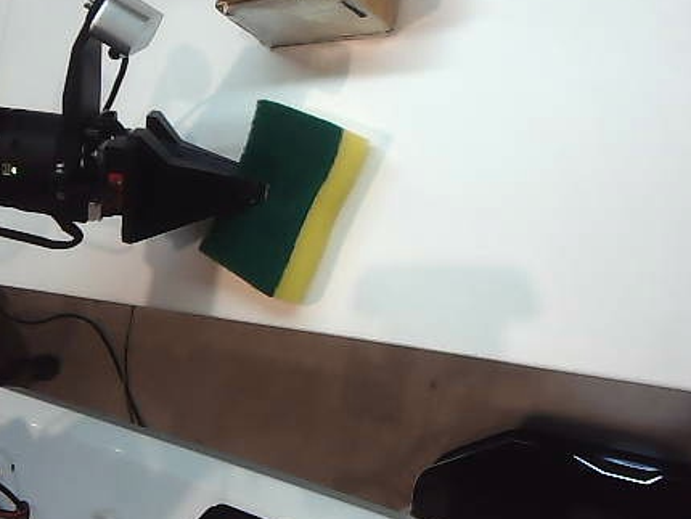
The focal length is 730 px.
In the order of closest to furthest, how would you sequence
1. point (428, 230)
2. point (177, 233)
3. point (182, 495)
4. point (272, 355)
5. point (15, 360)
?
point (428, 230) → point (182, 495) → point (177, 233) → point (272, 355) → point (15, 360)

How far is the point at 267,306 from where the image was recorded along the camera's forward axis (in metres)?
0.443

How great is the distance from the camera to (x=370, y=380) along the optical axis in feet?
4.360

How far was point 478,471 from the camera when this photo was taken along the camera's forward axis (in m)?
1.065

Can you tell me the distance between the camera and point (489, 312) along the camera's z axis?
1.176ft

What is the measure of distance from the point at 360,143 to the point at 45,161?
0.558ft

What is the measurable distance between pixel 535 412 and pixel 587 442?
96mm

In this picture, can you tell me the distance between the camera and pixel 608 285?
12.92 inches

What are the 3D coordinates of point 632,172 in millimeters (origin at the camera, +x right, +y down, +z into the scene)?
(128, -39, 330)

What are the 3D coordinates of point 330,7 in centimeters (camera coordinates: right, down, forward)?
(-0.8, -14.0, 40.2)

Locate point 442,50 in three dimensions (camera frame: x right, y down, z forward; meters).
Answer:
(0.053, -0.114, 0.399)

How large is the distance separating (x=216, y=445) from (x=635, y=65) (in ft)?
4.390

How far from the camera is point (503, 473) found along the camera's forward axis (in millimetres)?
1040

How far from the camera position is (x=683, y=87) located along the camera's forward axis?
1.059ft

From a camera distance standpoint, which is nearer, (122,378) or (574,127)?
(574,127)

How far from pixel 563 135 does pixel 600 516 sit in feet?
2.393

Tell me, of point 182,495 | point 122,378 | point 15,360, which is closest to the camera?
point 182,495

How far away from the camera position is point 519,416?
1.157 m

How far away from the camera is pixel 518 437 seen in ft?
3.471

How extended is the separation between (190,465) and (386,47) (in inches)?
11.18

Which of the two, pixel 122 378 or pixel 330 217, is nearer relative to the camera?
pixel 330 217

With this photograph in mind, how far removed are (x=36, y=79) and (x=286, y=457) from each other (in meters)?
0.950

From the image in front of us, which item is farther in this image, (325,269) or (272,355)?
(272,355)
